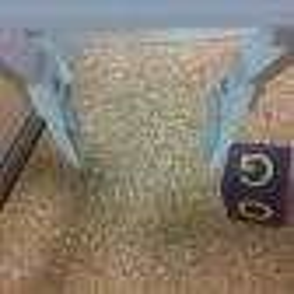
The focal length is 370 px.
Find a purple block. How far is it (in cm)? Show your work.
Location: (253, 183)
Edge pixels: (252, 220), (258, 146)
Size in pixels = √((258 - 252)² + (220 - 146)²) = 74 px
True size ≈ 4.3 cm
Depth = focal length × true size / size in pixels = 370 × 4.3 / 74 = 21.5 cm
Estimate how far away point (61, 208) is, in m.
0.267
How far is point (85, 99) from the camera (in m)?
0.329
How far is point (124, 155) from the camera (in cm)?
28.1
